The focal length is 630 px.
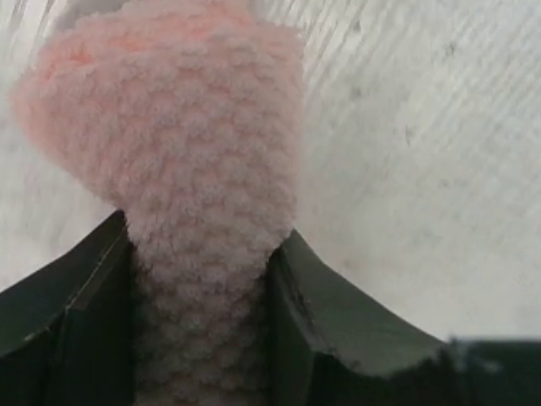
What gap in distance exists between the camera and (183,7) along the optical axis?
126mm

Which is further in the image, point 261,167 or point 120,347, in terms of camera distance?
point 261,167

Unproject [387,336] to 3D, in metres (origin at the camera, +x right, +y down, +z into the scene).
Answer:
(0.013, 0.015, 0.075)

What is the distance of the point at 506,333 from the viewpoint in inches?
8.51

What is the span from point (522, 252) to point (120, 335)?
154 millimetres

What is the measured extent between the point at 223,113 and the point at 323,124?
0.200ft

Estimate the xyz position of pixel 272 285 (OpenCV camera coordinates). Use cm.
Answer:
(0.0, 1.3, 9.9)

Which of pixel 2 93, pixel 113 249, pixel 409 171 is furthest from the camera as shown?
pixel 409 171

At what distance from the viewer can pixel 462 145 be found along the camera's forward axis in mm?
175

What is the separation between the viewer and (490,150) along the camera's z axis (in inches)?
6.94

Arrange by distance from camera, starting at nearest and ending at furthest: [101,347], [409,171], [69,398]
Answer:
[69,398] → [101,347] → [409,171]

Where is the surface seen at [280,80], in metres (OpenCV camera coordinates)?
(0.002, -0.023, 0.116)

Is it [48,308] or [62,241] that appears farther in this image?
[62,241]

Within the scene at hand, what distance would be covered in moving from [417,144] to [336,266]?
0.05m

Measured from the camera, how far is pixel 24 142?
0.526 feet

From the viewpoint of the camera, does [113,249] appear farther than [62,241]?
No

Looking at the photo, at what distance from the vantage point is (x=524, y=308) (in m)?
0.21

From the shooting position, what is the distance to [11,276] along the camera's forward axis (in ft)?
0.60

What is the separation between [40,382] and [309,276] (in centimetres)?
6.3

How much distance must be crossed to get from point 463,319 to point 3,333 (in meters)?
0.17

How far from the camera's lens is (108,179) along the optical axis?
115mm

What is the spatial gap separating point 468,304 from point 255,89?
127 mm

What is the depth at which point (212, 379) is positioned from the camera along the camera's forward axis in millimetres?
42
